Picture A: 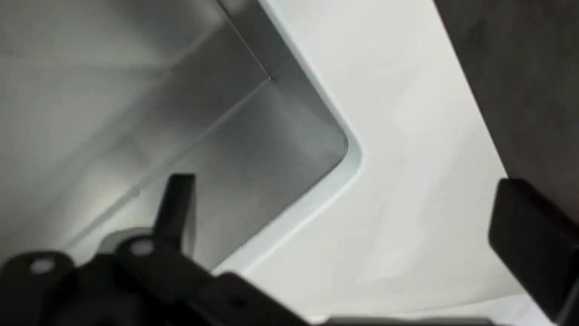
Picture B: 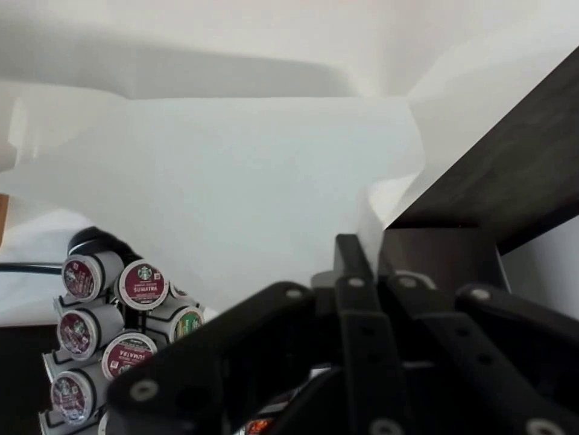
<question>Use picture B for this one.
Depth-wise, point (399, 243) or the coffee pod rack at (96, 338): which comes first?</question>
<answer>the coffee pod rack at (96, 338)</answer>
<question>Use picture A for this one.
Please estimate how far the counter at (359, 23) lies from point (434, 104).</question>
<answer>84 mm</answer>
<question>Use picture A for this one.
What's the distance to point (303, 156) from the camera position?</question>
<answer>377 mm</answer>
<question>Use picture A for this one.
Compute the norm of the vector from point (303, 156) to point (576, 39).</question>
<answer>1392 mm</answer>
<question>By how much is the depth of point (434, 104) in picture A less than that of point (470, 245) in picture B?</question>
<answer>2325 mm</answer>
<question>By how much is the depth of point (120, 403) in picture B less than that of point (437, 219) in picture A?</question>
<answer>328 mm</answer>
